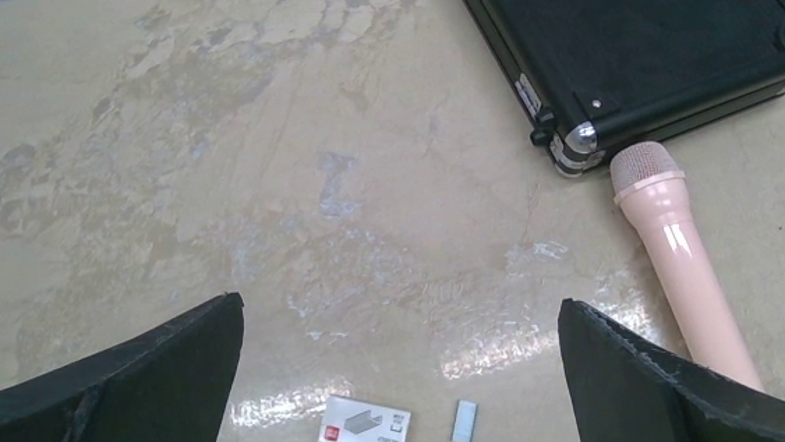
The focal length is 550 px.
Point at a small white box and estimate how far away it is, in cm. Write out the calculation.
Position in the image: (360, 427)
Edge pixels: (322, 419), (405, 437)
Apparent span = √((405 − 322)² + (437 − 419)²) = 85 px
Physical span ≈ 5.3 cm
Distance = focal length × physical span ÷ apparent span = 550 × 5.3 ÷ 85 = 34.3 cm
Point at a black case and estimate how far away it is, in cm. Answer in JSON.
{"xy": [633, 23], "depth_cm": 39.0}
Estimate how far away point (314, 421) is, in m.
0.354
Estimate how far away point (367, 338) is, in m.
0.373
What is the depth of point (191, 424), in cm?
11.4
